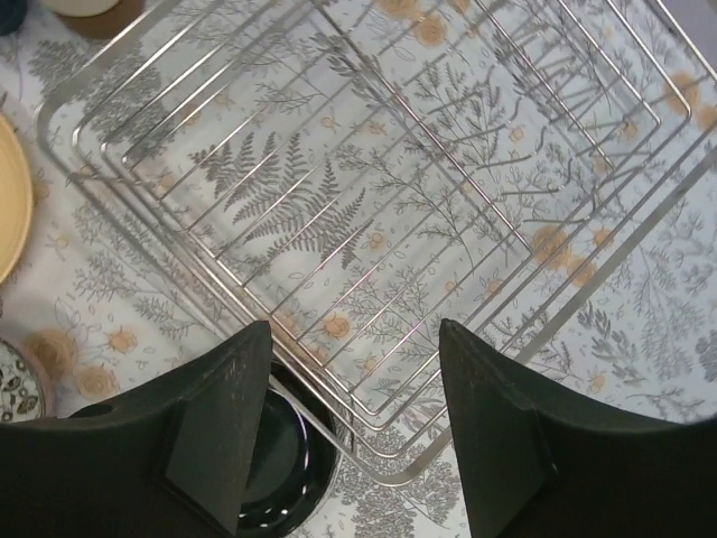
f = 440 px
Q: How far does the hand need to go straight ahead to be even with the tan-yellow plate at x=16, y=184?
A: In the gripper's forward direction, the gap from the tips to the tan-yellow plate at x=16, y=184 measures 18.0cm.
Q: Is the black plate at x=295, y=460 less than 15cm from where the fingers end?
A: no
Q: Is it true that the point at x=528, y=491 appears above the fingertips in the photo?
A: No.
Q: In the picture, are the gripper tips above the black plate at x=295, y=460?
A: Yes.
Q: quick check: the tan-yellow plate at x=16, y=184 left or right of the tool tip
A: Measured against the claw, the tan-yellow plate at x=16, y=184 lies left.
